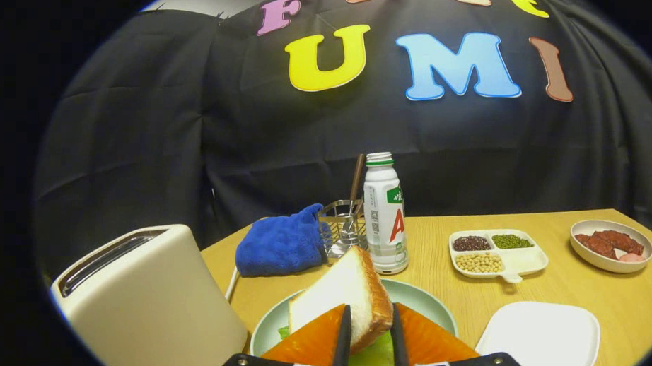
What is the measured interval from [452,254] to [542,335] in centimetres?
21.1

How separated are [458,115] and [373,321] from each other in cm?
62.5

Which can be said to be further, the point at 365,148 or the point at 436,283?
the point at 365,148

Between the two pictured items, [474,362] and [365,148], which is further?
[365,148]

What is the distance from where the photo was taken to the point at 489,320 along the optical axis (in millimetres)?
157

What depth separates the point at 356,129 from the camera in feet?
2.176

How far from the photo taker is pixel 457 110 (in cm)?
53.2

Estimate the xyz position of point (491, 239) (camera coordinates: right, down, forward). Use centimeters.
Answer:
(27.7, 10.4, 30.6)

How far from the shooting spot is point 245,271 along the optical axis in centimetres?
35.7

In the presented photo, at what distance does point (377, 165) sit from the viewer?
12.02 inches

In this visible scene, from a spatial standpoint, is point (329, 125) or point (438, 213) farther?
point (329, 125)

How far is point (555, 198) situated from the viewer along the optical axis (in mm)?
429

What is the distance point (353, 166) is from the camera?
2.228ft

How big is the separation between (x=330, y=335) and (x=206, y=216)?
1001mm

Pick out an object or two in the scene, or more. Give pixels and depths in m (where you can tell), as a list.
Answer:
- green cap (380,159): 0.305 m
- brown crust (375,302): 0.110 m
- pale green round plate (423,301): 0.200 m
- cream two-slot toaster (147,297)
- white square tray (539,340): 0.091 m

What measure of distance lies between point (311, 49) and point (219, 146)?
555 mm

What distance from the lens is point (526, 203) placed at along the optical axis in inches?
18.78

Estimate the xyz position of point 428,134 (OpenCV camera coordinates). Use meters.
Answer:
(0.270, -0.160, 0.578)
